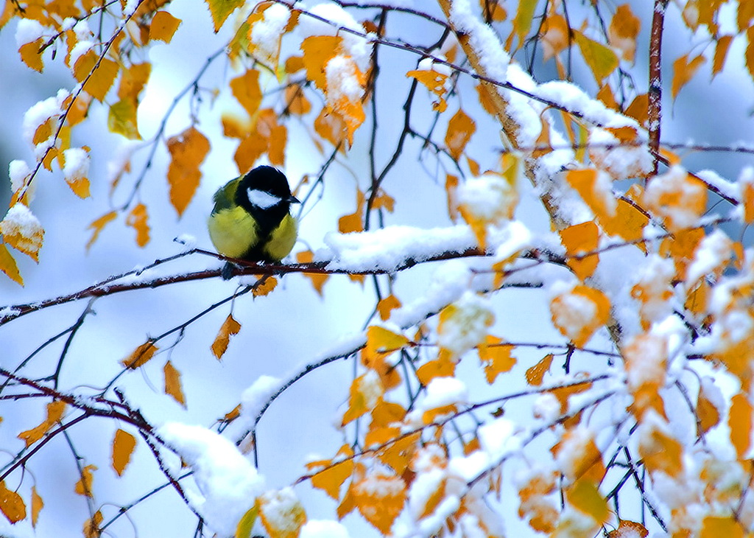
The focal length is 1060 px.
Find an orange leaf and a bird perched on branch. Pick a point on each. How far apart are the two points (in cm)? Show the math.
Orange leaf: pixel (185, 166), depth ~ 77.7 cm
Bird perched on branch: pixel (254, 217), depth ~ 87.0 cm
Offset across the image ~ 5.1 cm
Depth offset = 87.0 - 77.7 = 9.3 cm
Straight-line distance = sqrt(offset across the image**2 + depth offset**2) = sqrt(5.1**2 + 9.3**2) = 10.6 cm
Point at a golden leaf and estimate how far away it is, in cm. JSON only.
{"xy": [224, 336], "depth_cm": 69.7}
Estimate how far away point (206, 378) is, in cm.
110.2
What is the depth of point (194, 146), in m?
0.782
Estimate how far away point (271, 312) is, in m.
1.163
